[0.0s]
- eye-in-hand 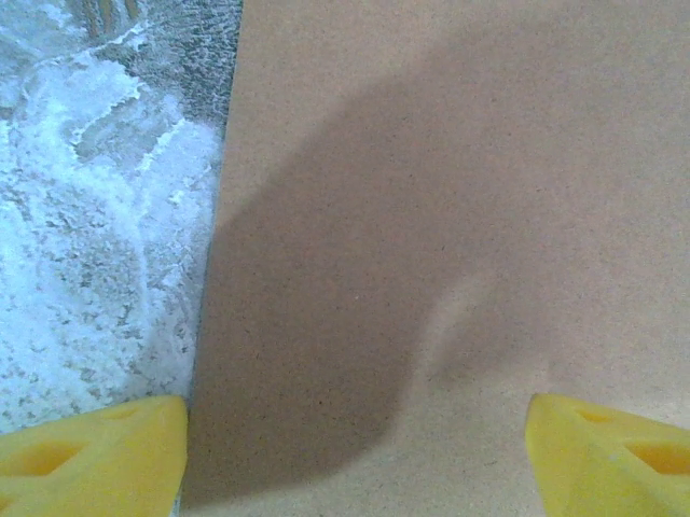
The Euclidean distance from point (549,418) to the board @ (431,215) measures 5.6 cm.
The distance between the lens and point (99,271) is 8.8 cm.
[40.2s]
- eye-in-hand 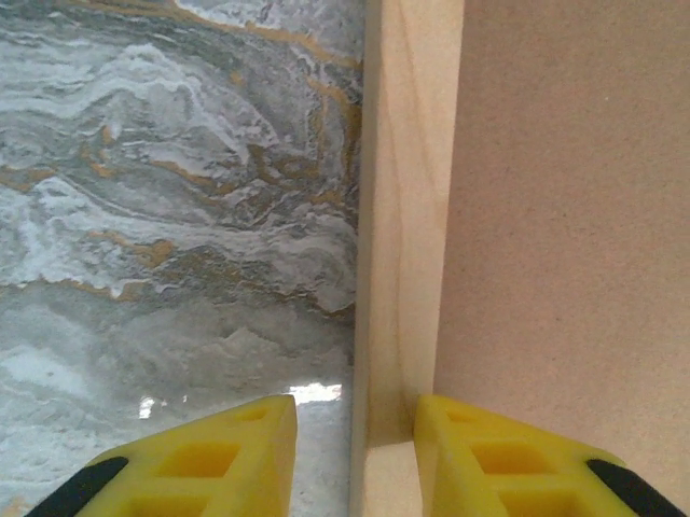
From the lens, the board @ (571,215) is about 9.8 cm away.
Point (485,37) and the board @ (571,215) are 4.4 cm apart.
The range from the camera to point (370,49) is 8.0 cm.
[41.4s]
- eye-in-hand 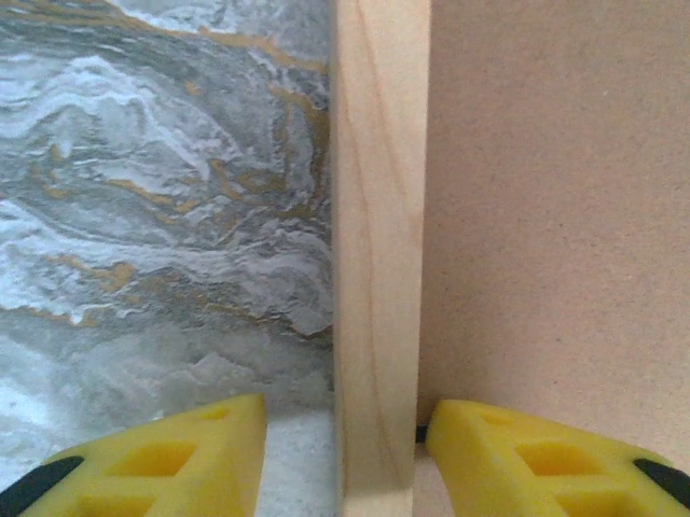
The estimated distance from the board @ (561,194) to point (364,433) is 6.2 cm.
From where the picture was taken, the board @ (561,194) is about 8.6 cm away.
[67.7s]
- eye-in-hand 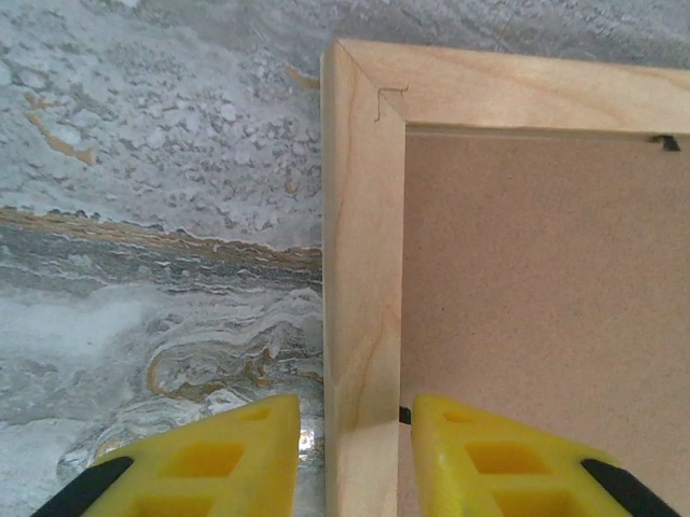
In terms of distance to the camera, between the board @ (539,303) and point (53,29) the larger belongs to the board @ (539,303).
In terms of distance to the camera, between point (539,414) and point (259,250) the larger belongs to point (539,414).
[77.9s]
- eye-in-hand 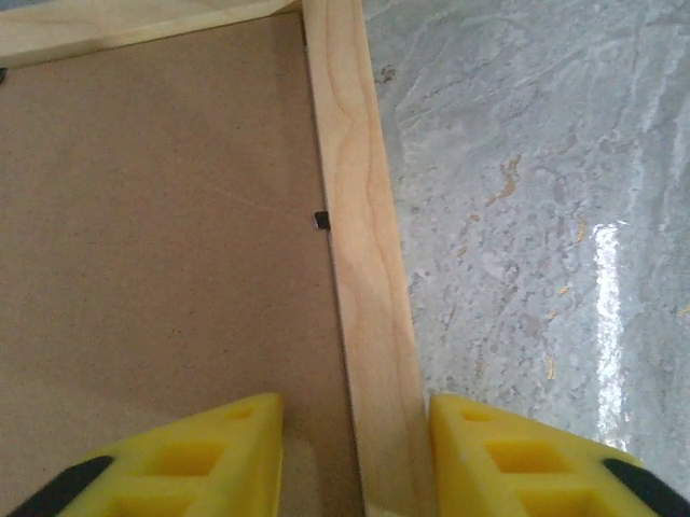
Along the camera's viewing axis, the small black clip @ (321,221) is 10.2 cm out.
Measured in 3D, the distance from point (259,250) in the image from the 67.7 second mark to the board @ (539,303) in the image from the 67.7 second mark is 7.5 cm.
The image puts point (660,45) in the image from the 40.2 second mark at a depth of 9.3 cm.
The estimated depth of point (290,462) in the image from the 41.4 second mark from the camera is 10.0 cm.
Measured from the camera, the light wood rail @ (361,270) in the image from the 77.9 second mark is 9.3 cm away.
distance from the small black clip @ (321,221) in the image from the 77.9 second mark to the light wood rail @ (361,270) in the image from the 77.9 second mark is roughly 1.8 cm
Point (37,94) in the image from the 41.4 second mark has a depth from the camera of 7.5 cm.
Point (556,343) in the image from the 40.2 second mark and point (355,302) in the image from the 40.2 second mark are 5.2 cm apart.
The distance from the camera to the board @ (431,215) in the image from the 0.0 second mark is 11.5 cm.
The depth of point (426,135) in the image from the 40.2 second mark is 7.8 cm.
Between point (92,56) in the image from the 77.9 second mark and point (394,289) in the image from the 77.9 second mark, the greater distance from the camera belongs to point (92,56) in the image from the 77.9 second mark.
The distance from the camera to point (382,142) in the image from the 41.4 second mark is 6.9 cm.
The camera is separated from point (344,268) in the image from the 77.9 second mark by 9.4 cm.
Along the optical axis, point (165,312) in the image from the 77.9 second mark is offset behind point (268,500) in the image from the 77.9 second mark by 2.2 cm.
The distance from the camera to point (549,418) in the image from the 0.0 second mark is 8.3 cm.
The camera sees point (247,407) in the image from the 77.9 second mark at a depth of 8.2 cm.
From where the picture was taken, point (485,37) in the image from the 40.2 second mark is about 8.5 cm away.
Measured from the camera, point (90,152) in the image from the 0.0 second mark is 8.8 cm away.
